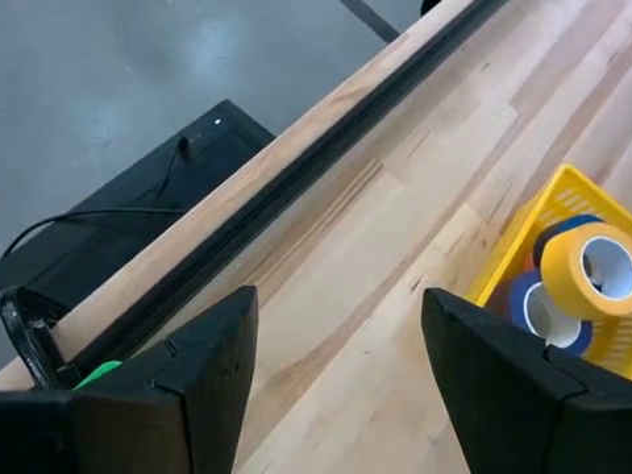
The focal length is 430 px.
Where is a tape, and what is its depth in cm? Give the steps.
Location: (593, 244)
Edges: (580, 227), (609, 316)
Size in pixels = √((609 - 580)² + (316 - 227)²) = 94 px
True size ≈ 5.7 cm
Depth = focal length × true size / size in pixels = 430 × 5.7 / 94 = 26.1 cm
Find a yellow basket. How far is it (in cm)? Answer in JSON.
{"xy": [569, 196], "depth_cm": 31.6}
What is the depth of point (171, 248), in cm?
28.0
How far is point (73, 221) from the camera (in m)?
0.616
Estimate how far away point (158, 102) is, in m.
1.268
